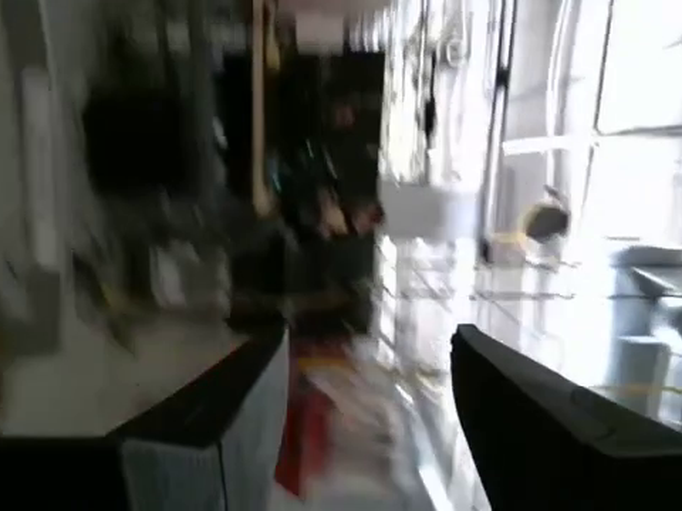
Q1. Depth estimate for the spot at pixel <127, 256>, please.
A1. 2.58 m

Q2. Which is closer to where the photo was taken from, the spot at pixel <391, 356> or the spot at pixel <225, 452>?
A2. the spot at pixel <225, 452>

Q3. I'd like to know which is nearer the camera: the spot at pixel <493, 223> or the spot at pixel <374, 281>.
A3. the spot at pixel <374, 281>

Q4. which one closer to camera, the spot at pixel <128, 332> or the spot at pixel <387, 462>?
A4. the spot at pixel <128, 332>

